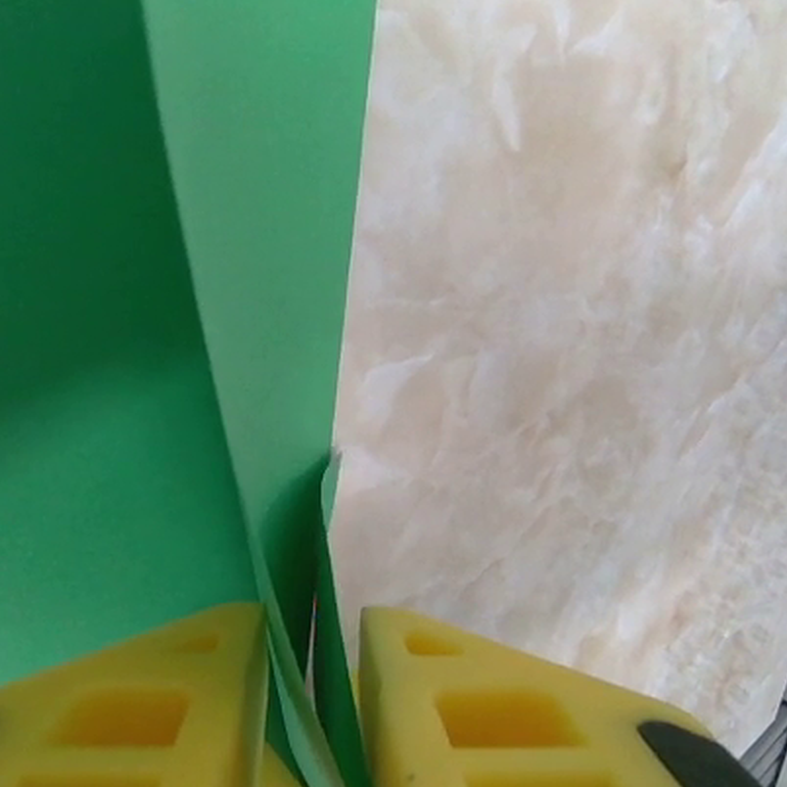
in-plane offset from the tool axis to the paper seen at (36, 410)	Left by 0.041 m / up by 0.016 m.
